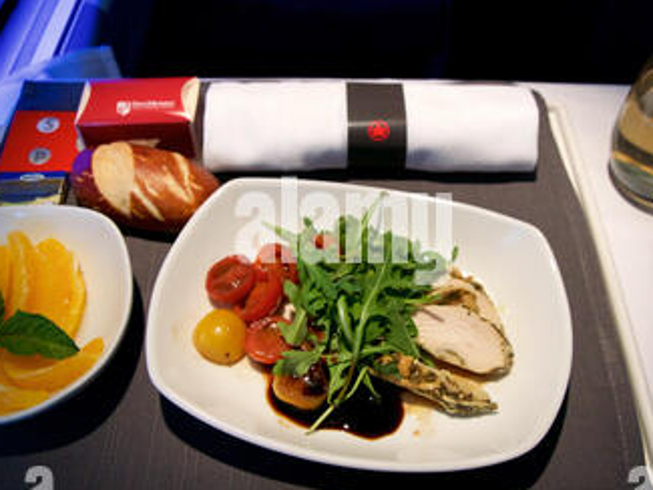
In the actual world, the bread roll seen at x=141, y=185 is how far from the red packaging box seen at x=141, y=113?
0.05 m.

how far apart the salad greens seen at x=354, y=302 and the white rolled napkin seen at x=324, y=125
0.12 m.

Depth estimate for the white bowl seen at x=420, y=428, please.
0.36 m.

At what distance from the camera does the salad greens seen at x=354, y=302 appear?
0.38 m.

